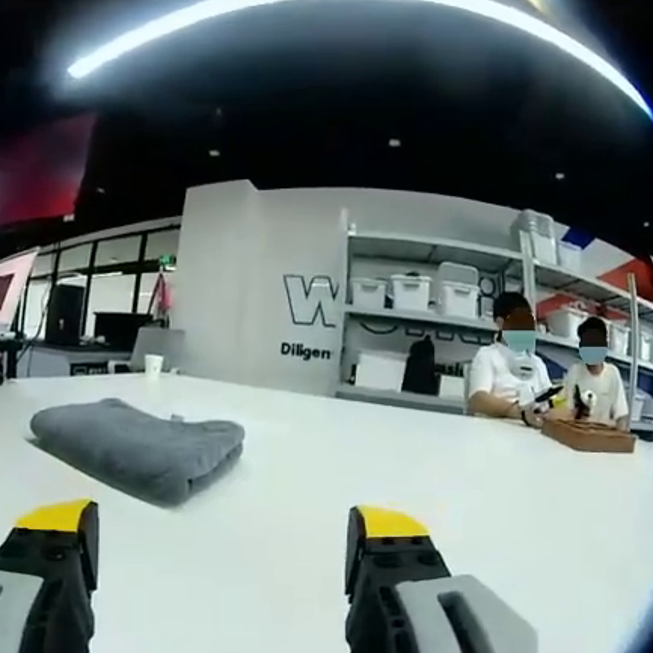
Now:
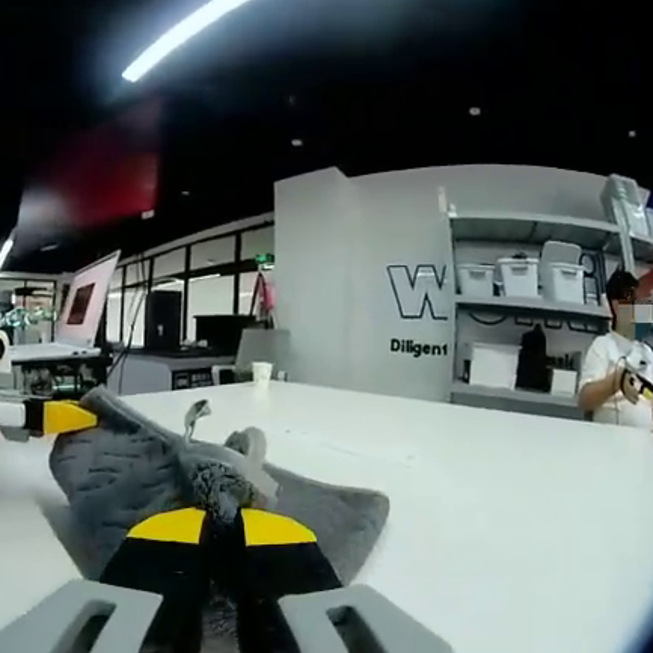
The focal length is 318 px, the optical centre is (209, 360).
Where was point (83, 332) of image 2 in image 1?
[1, 318]
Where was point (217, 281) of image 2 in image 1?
[119, 279]
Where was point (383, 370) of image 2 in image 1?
[273, 371]
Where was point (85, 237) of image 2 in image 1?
[10, 231]
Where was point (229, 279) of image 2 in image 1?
[131, 278]
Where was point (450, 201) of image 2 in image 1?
[351, 220]
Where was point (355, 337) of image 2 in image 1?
[247, 339]
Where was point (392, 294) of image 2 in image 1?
[286, 301]
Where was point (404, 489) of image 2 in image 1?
[259, 443]
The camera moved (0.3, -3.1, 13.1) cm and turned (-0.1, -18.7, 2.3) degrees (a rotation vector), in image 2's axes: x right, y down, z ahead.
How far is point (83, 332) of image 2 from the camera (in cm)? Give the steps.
In image 1: (1, 318)
Lens distortion: too large to triangulate
Depth ~ 76.6 cm
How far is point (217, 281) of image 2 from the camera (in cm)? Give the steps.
In image 1: (119, 279)
Lens distortion: small
Corrected for the turn = (119, 279) rotated by (0.1, 18.7, -2.3) degrees = (222, 283)
Shift in x = 222 - 217 = 5 px, too small to triangulate
Depth ~ 486.9 cm
